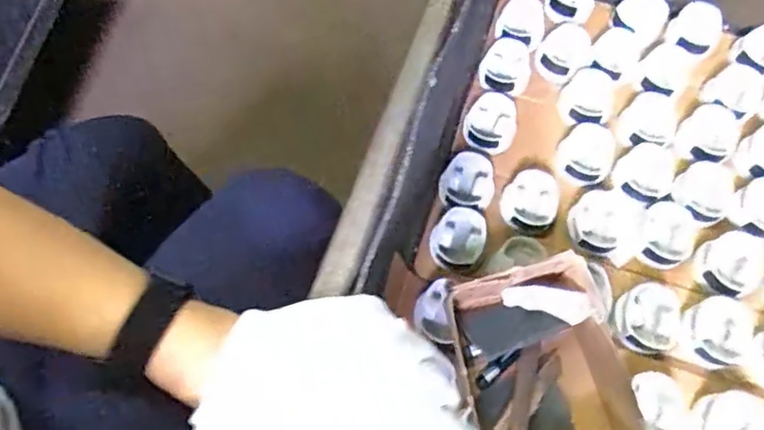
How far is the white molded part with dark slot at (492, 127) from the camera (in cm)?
89.2
